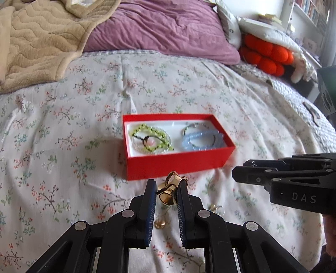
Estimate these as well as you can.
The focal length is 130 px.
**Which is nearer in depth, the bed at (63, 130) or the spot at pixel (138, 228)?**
The spot at pixel (138, 228).

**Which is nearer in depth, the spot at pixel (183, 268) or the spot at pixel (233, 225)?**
The spot at pixel (233, 225).

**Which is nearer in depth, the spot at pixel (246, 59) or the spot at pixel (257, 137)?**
The spot at pixel (257, 137).

